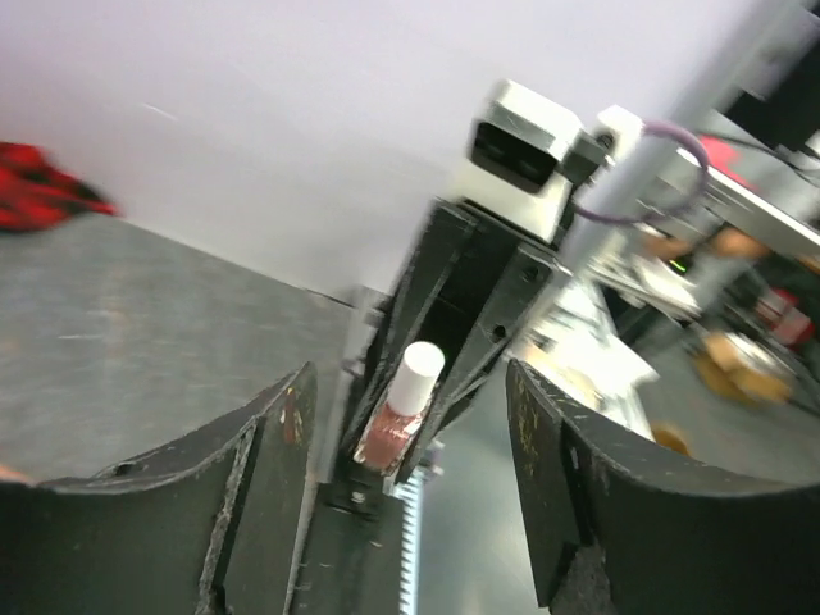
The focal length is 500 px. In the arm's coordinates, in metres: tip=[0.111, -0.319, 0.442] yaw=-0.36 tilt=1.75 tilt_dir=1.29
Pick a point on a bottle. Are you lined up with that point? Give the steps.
Bottle: pixel (393, 423)
Going straight down, the gripper lands: below the image
Error right in the image ~ 0.014 m
Error up in the image ~ 0.021 m
Image right, in the arm's axes = (cos(yaw), sin(yaw)) = (cos(-0.36), sin(-0.36)) = (0.936, -0.352)
Image up, in the arm's axes = (-sin(yaw), cos(yaw)) = (0.352, 0.936)
Move = error right * image right + error up * image up = 0.014 * (0.936, -0.352) + 0.021 * (0.352, 0.936) = (0.020, 0.015) m
Goal = tip + move = (0.111, -0.319) + (0.020, 0.015) = (0.131, -0.304) m
Distance to move = sqrt(0.020**2 + 0.015**2) = 0.025 m
Lined up (within 0.02 m)? 0.025 >= 0.02, so no
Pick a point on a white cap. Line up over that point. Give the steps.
White cap: pixel (423, 361)
Going straight down, the gripper lands: below the image
Error right in the image ~ 0.012 m
Error up in the image ~ 0.024 m
Image right, in the arm's axes = (cos(yaw), sin(yaw)) = (cos(-0.36), sin(-0.36)) = (0.936, -0.352)
Image up, in the arm's axes = (-sin(yaw), cos(yaw)) = (0.352, 0.936)
Move = error right * image right + error up * image up = 0.012 * (0.936, -0.352) + 0.024 * (0.352, 0.936) = (0.020, 0.018) m
Goal = tip + move = (0.111, -0.319) + (0.020, 0.018) = (0.131, -0.301) m
Distance to move = sqrt(0.020**2 + 0.018**2) = 0.027 m
Lined up to begin with (within 0.02 m)? 0.027 >= 0.02, so no
